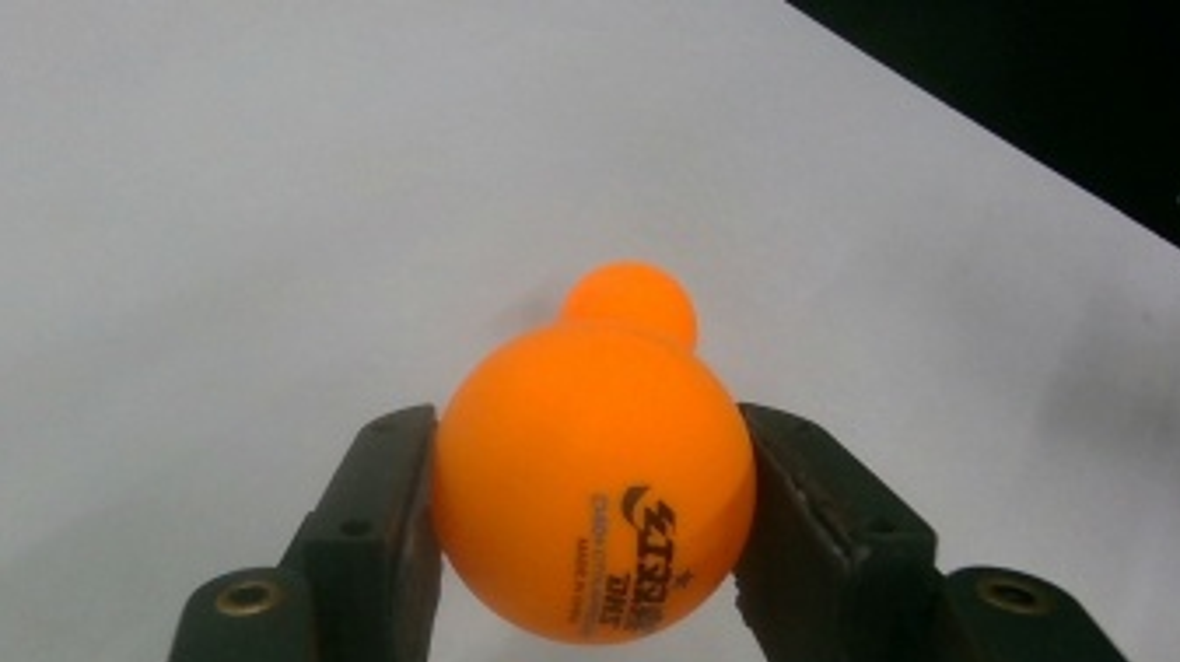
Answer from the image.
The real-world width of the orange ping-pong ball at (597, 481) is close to 3.5 cm.
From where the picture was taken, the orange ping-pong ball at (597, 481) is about 6.8 cm away.
